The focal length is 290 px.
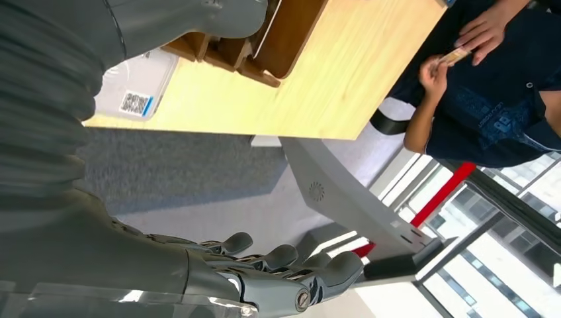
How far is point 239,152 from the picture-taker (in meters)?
1.70

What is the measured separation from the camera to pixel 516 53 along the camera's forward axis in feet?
1.93

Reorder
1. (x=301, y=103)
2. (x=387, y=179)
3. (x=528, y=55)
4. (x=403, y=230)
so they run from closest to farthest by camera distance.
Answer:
(x=301, y=103)
(x=528, y=55)
(x=403, y=230)
(x=387, y=179)

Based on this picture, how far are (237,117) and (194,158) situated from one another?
121.2 centimetres

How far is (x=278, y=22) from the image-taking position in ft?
0.61

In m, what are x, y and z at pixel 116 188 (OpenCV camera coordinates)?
(-0.800, 0.126, 1.386)

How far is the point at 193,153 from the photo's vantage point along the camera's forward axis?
150.0 cm

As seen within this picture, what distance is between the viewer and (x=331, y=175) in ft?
4.32

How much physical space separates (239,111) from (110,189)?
1269 mm

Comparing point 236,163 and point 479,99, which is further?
point 236,163

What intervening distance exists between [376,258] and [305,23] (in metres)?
1.12

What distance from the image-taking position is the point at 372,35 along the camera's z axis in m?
0.42

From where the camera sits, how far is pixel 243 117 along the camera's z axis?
391mm

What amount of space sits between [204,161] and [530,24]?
140.9cm

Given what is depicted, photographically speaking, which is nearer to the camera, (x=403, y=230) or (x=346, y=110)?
(x=346, y=110)

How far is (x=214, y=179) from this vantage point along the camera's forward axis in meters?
1.75

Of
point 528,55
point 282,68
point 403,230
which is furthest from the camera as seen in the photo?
point 403,230

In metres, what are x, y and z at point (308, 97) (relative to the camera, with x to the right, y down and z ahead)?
(0.045, -0.100, 0.438)

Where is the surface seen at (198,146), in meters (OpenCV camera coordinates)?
(-0.422, -0.084, 1.488)

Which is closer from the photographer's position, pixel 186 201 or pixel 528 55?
pixel 528 55

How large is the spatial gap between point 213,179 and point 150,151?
482 mm

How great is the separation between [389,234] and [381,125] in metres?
0.44

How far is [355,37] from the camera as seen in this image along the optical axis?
406mm
